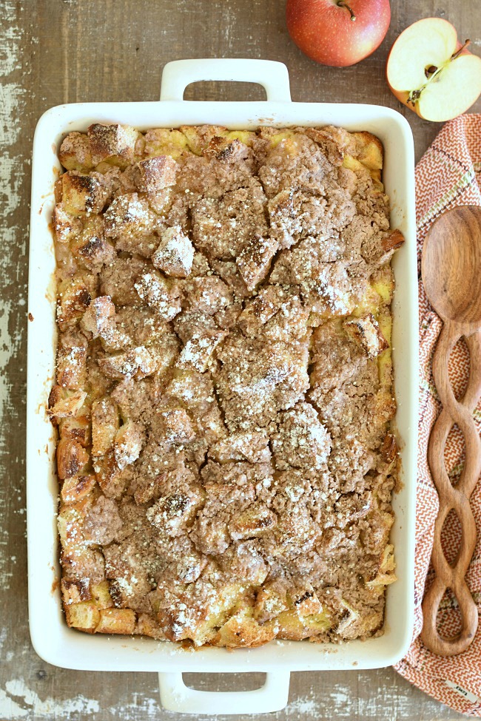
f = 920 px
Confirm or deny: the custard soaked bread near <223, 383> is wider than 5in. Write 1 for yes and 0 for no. 1
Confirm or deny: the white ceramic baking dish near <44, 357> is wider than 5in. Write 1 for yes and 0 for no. 1
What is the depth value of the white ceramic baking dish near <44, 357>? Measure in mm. 581mm
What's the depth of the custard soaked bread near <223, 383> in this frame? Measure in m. 0.579m
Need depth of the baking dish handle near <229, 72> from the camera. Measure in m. 0.586m
